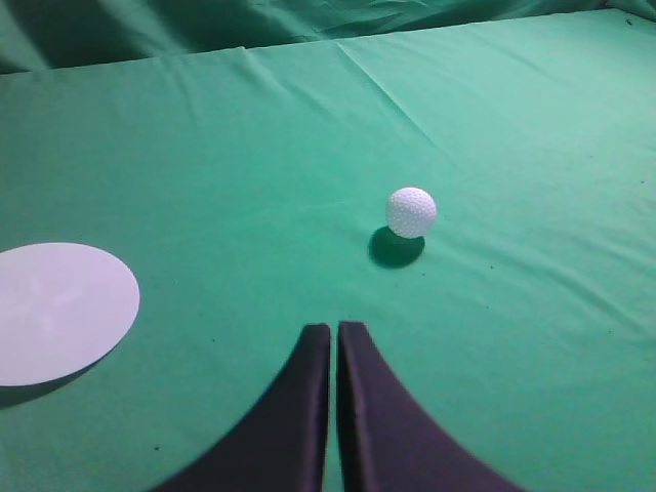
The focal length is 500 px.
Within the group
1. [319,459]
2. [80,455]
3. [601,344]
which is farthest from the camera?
[601,344]

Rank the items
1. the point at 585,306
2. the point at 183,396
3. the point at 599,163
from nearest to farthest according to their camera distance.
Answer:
the point at 183,396, the point at 585,306, the point at 599,163

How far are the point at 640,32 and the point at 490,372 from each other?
2.351ft

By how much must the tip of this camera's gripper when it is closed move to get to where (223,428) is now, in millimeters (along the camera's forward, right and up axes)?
(157, -59, -78)

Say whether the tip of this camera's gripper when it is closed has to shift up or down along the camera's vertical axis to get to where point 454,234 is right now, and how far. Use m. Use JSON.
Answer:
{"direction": "up", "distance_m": 0.027}

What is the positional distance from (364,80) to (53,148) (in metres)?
0.35

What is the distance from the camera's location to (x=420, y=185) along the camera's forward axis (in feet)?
1.50

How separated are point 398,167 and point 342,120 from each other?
10.3cm

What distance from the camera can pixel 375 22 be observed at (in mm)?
766

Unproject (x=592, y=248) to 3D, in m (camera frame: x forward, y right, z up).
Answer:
(0.398, 0.207, -0.015)

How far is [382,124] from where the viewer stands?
541 millimetres

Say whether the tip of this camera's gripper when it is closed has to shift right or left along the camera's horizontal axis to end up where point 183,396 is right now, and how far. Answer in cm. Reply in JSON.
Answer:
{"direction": "left", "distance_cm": 8.5}

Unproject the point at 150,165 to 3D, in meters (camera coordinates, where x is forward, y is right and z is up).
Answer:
(0.467, -0.164, 0.058)

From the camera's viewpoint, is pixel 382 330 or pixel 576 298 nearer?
pixel 382 330

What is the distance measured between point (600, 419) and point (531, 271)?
0.384 ft

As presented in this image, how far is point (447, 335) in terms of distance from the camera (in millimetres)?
330

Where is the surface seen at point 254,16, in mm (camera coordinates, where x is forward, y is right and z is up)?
(698, -101, 292)

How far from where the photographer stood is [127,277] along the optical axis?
13.99 inches

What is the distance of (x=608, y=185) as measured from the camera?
0.46 meters

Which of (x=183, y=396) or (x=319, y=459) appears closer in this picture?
(x=319, y=459)

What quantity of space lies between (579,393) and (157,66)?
22.58 inches

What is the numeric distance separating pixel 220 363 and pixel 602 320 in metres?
0.25

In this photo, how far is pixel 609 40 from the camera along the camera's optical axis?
0.75m

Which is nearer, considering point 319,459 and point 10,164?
point 319,459

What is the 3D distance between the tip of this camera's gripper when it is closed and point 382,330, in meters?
0.22

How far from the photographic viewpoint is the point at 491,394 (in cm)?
29.9

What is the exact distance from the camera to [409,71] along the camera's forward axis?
0.65m
